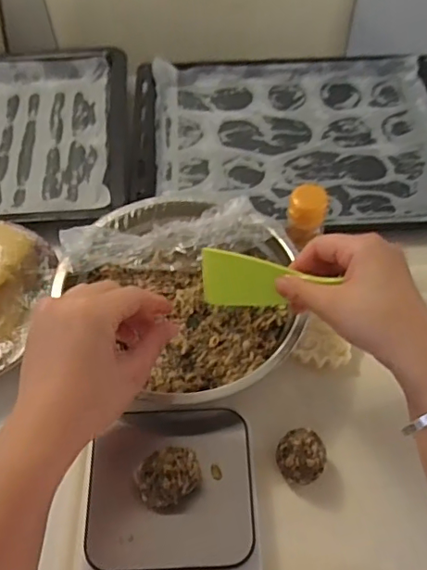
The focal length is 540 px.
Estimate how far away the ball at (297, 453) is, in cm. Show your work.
Opposite edges: (301, 427), (301, 486)
Actual size ≈ 4.7 cm
Size in the image = 486 − 427 = 59 px
Distance from the camera = focal length × actual size / size in the image = 540 × 4.7 / 59 = 43.0 cm
